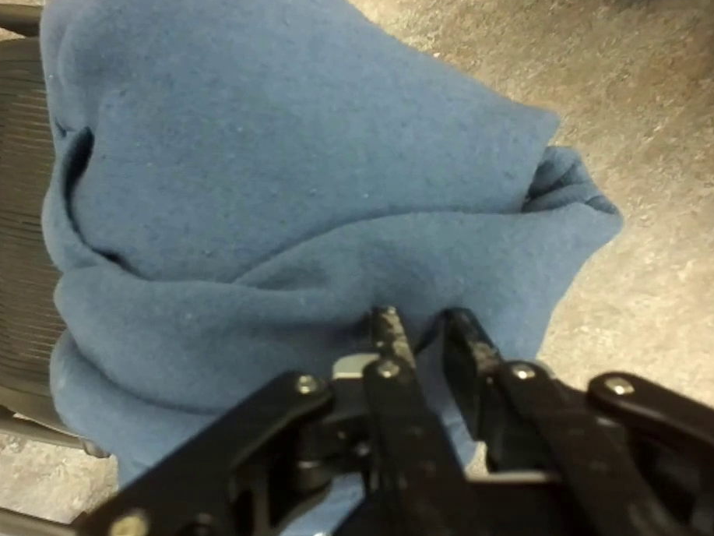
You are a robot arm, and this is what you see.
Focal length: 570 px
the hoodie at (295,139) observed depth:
17.4cm.
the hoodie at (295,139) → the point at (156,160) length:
4.5cm.
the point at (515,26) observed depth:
100.8cm.
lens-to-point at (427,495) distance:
8.3cm.
